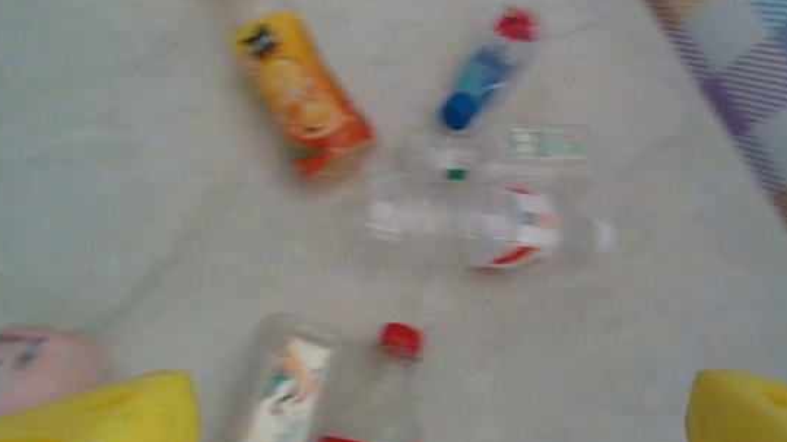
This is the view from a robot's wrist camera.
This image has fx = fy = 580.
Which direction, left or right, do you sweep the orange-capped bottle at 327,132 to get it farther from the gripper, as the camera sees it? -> Left.
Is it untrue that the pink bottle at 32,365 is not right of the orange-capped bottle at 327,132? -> No.
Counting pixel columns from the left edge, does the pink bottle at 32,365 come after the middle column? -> No.
